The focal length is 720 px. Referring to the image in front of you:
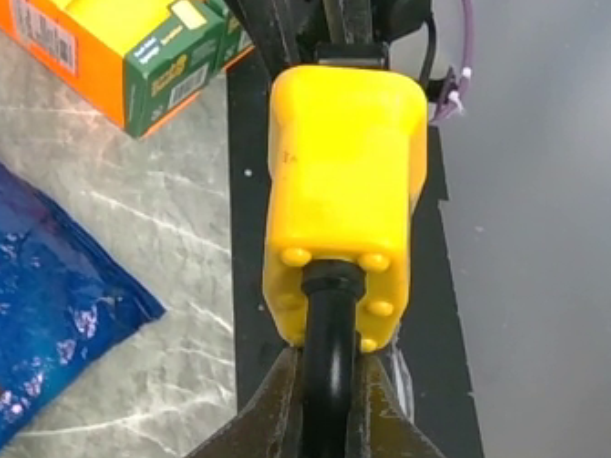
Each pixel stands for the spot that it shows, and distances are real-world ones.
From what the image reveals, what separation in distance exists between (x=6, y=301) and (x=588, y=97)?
1.652 feet

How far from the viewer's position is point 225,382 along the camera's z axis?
16.64 inches

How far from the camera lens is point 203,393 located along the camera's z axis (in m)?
0.42

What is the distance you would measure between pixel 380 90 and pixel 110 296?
0.30 meters

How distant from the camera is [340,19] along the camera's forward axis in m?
0.14

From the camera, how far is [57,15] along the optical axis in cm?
43.6

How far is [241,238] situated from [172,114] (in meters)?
0.10

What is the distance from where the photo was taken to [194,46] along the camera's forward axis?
450mm

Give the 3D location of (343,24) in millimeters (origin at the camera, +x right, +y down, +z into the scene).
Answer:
(8, -40, 144)

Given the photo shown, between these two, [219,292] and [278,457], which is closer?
[278,457]

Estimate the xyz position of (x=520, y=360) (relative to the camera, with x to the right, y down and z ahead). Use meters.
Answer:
(0.150, 0.091, 0.482)

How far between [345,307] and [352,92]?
3.6 centimetres

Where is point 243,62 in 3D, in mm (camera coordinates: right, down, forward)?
(-45, -121, 543)

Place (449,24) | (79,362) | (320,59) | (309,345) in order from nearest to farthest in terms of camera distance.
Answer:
(309,345) < (320,59) < (79,362) < (449,24)

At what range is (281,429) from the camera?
99 mm

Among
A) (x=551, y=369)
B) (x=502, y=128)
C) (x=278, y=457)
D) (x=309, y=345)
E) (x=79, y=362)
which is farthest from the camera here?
(x=502, y=128)

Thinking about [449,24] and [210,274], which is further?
[449,24]

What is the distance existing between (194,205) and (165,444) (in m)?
0.15

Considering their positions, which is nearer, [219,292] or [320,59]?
[320,59]

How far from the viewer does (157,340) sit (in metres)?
0.42

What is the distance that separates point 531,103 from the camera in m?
0.60

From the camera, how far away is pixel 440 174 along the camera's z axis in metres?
0.54

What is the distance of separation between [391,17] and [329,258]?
1.187ft
